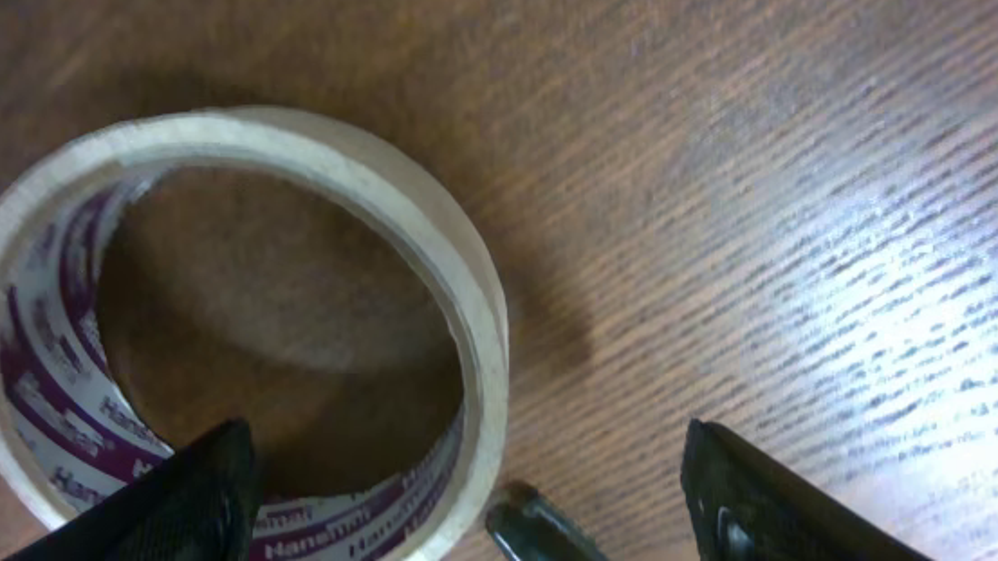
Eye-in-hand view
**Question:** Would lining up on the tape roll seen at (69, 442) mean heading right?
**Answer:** no

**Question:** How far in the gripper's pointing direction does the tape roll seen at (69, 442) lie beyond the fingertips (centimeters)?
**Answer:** roughly 0.9 centimeters

